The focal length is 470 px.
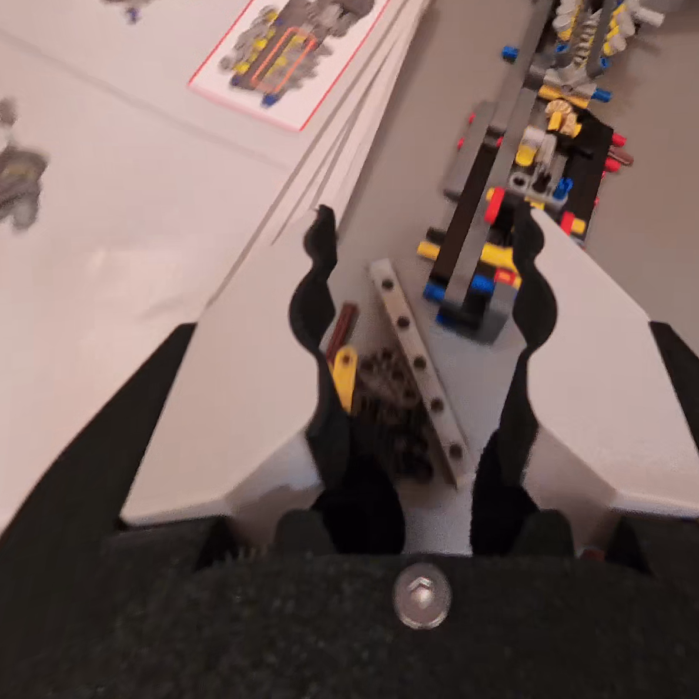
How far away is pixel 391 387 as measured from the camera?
6.76 inches

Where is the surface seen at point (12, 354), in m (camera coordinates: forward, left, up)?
(0.176, 0.105, 0.002)

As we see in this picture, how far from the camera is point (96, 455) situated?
0.08 metres

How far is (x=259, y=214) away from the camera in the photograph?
7.24 inches

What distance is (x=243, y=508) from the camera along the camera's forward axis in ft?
0.23

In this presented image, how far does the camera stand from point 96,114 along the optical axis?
0.19 metres

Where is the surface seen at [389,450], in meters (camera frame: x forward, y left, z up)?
(0.169, -0.016, -0.032)

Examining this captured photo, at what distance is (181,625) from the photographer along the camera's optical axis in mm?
57

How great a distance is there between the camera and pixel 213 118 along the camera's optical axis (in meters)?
0.19

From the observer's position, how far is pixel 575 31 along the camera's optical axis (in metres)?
0.18

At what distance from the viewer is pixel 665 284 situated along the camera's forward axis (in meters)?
0.19

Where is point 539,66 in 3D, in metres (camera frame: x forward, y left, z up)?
(0.191, -0.089, 0.134)
